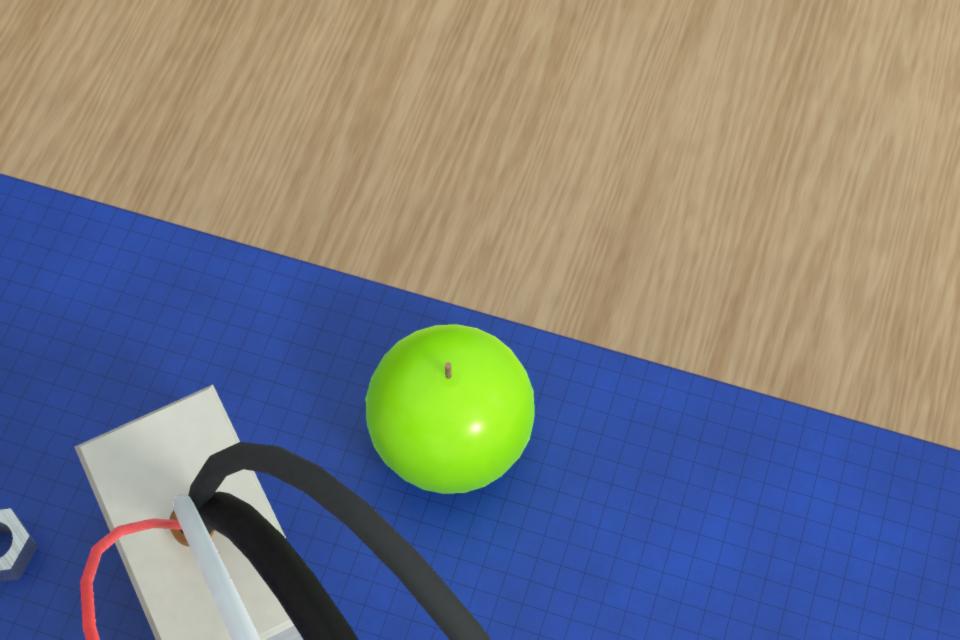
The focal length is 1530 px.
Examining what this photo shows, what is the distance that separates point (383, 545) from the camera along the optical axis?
402 millimetres

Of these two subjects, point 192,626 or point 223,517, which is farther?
point 192,626

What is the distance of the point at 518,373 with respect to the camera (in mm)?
604

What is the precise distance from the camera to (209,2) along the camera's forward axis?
1.652 meters

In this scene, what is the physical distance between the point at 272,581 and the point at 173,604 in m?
0.092

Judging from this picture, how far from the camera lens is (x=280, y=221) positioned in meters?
1.528

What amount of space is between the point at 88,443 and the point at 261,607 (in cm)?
9.4

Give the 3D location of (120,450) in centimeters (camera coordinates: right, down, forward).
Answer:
(-13.5, 4.9, 57.3)

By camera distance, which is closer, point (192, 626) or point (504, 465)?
point (192, 626)

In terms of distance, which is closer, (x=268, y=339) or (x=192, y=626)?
(x=192, y=626)

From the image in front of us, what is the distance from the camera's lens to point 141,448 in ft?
1.881

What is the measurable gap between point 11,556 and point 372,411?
15.6 centimetres

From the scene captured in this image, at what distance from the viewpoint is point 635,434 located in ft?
2.120

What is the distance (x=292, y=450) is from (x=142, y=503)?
93 millimetres

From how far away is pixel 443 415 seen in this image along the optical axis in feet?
1.919

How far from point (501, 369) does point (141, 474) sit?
0.468 feet

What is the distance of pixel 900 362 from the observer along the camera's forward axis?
1.455 metres

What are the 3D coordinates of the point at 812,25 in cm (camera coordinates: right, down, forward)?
(35.6, -31.5, 163.5)

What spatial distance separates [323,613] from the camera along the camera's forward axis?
0.447 m

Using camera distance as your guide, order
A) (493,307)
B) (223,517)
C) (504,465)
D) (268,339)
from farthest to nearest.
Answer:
(493,307)
(268,339)
(504,465)
(223,517)

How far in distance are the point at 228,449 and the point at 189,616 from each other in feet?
0.326

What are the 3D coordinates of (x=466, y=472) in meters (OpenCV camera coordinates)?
(-0.005, 0.059, 0.594)

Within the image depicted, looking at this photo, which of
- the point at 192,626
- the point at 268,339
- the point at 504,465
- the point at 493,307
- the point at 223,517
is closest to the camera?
the point at 223,517
